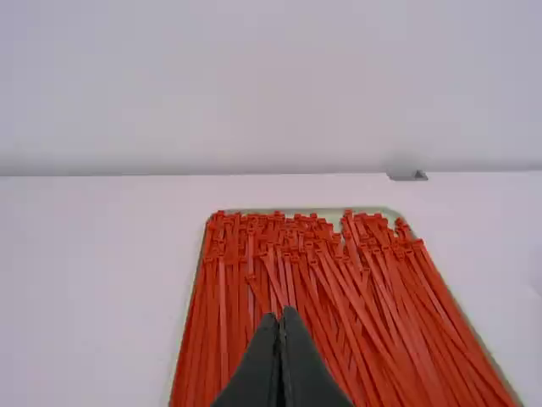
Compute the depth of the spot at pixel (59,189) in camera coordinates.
Around 49.9 centimeters.
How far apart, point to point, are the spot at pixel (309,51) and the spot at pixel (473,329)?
Around 41.2 centimeters.
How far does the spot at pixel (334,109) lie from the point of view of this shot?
Around 53.5 centimeters.
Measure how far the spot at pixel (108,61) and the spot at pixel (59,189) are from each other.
Around 20.6 centimeters.
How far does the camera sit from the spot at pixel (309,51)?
Around 48.7 centimeters.
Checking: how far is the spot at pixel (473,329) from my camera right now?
Around 29.6 centimeters.
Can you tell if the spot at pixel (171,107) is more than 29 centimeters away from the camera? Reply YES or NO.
YES.
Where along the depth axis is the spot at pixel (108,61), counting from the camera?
Around 48.1 centimeters.
